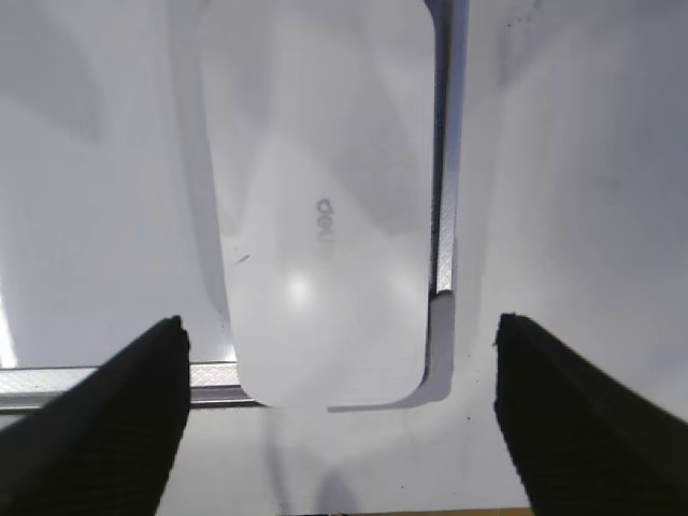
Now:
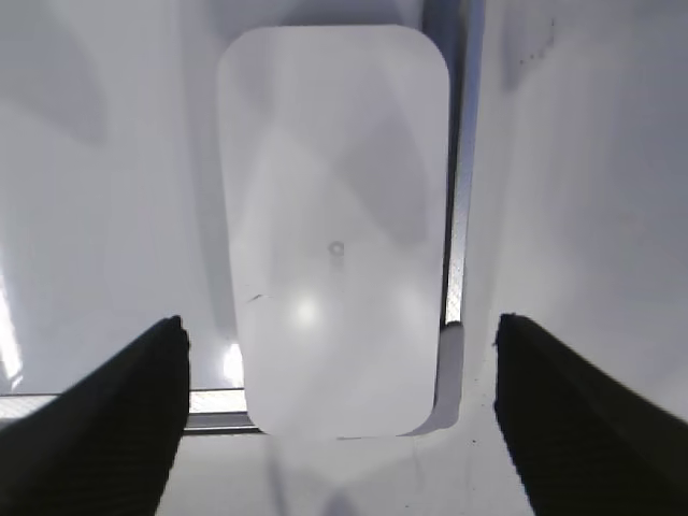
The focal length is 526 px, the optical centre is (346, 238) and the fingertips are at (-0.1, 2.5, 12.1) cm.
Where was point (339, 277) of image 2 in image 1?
[327, 257]
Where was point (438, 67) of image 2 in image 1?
[423, 25]
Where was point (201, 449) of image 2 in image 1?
[198, 425]
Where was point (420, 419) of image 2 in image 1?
[410, 388]
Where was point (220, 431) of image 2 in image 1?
[214, 405]
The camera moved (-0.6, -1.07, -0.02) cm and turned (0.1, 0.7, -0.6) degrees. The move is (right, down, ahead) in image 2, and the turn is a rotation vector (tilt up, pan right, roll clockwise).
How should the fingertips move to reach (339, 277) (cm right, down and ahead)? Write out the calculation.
Same point in image 1: (327, 257)
Lens distortion: small
Corrected for the turn = (327, 257) rotated by (-0.1, -0.7, 0.6) degrees = (320, 258)
Shift in x = 320 - 339 = -19 px
Pixels from centre = 320 - 346 = -26 px
Depth = (focal length * move right - pixels from centre * move ahead) / shift = (526 * (-0.6) - (-26) * (-0.02)) / (-19) = (-315.6 - 0.52) / (-19) = -316.12 / (-19) = 16.6 cm
Right of the camera = (x - centre x) * depth / focal length = (339 - 346) * 16.6 / 526 = -0.2 cm
Down from the camera = (y - centre y) * depth / focal length = (277 - 238) * 16.6 / 526 = 1.2 cm
From the fingertips = (right, down, depth) - fingertips = (-0.2, 1.2, 16.6) - (-0.1, 2.5, 12.1) = (-0.1, -1.3, 4.5) cm
Between the fingers? no
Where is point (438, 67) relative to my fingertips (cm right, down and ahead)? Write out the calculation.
Same point in image 1: (423, 25)
Lens distortion: small
Corrected for the turn = (423, 25) rotated by (-0.1, -0.7, 0.6) degrees = (419, 27)
Shift in y = 27 - 67 = -40 px
Pixels from centre = 27 - 238 = -211 px
Depth = (focal length * move down - pixels from centre * move ahead) / shift = (526 * (-1.07) - (-211) * (-0.02)) / (-40) = (-562.82 - 4.22) / (-40) = -567.04 / (-40) = 14.2 cm
Right of the camera = (x - centre x) * depth / focal length = (438 - 346) * 14.2 / 526 = 2.5 cm
Down from the camera = (y - centre y) * depth / focal length = (67 - 238) * 14.2 / 526 = -4.6 cm
From the fingertips = (right, down, depth) - fingertips = (2.5, -4.6, 14.2) - (-0.1, 2.5, 12.1) = (2.6, -7.1, 2.1) cm
Between the fingers? no
